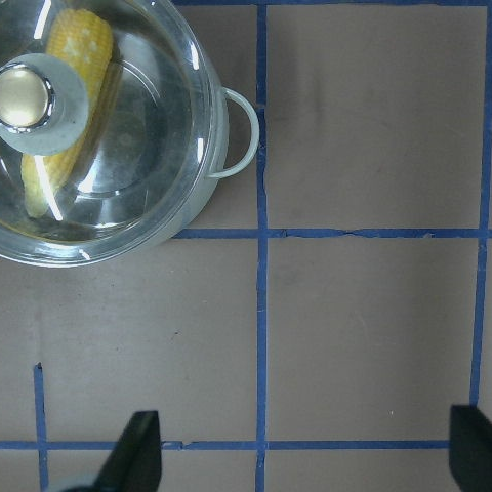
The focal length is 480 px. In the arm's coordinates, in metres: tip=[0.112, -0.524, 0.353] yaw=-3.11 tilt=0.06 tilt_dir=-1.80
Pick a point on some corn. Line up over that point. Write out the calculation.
Corn: at (81, 40)
Going straight down, the gripper lands at: (275, 288)
Error right in the picture: about -0.157 m
Error up in the picture: about 0.223 m
Picture right, in the arm's axes = (cos(yaw), sin(yaw)) = (cos(-3.11), sin(-3.11)) = (-1.000, -0.032)
Picture up, in the arm's axes = (-sin(yaw), cos(yaw)) = (0.032, -1.000)
Move = error right * picture right + error up * picture up = -0.157 * (-1.000, -0.032) + 0.223 * (0.032, -1.000) = (0.164, -0.218) m
Target = tip + move = (0.112, -0.524) + (0.164, -0.218) = (0.276, -0.742) m
Length of the move = sqrt(0.164^2 + (-0.218)^2) = 0.273 m
Already lined up (within 0.02 m)? 0.273 >= 0.02, so no
